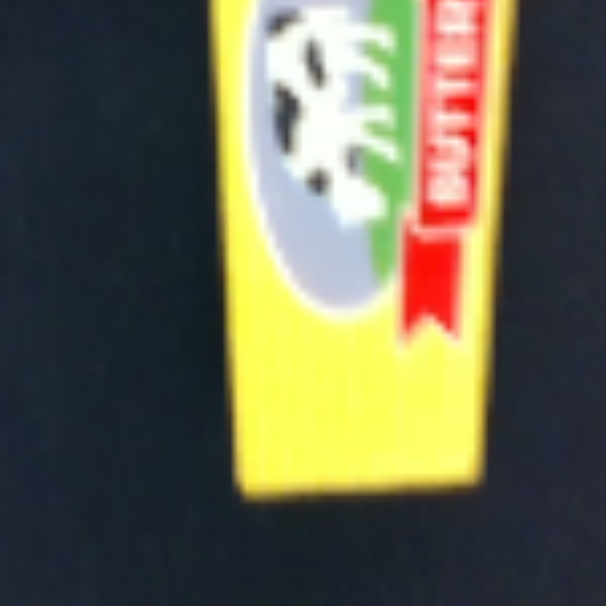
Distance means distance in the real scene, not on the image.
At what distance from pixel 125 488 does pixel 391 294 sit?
61mm

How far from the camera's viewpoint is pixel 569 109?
13.2 centimetres

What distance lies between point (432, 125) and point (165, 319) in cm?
5.4

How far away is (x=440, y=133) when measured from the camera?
0.322ft

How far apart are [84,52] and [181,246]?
24 millimetres

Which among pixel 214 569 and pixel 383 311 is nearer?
pixel 383 311

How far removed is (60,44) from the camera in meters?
0.122

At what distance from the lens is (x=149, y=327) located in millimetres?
139

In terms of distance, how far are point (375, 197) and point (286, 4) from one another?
18 millimetres

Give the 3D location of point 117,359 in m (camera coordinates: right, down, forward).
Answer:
(-0.027, 0.006, 0.140)

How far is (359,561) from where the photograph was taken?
0.519 ft

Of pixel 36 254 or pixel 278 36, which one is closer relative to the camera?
pixel 278 36

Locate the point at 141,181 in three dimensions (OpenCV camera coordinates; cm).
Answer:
(-2.2, -1.2, 13.0)

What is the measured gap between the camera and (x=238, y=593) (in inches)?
6.25

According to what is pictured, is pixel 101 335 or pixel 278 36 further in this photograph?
pixel 101 335

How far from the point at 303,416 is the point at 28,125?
47 mm

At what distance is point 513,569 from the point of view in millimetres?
161

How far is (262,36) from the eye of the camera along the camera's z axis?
0.307 ft

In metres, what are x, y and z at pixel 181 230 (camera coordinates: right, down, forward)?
(-0.017, -0.007, 0.133)

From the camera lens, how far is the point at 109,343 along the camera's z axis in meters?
0.139
